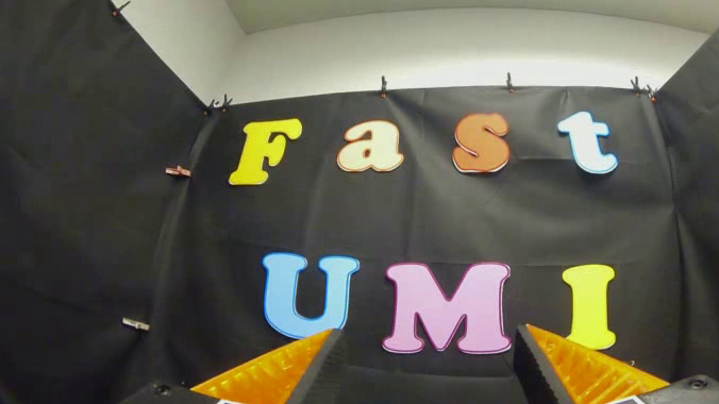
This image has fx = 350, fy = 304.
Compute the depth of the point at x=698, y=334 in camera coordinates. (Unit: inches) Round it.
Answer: It's 21 in away.
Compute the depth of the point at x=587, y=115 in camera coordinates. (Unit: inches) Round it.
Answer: It's 41 in away.
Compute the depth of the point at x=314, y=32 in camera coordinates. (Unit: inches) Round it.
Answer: It's 93 in away.
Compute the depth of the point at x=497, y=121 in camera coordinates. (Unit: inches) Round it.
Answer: It's 45 in away.
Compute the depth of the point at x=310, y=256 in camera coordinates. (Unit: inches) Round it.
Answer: It's 43 in away.
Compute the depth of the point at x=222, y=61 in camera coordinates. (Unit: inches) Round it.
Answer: It's 90 in away.
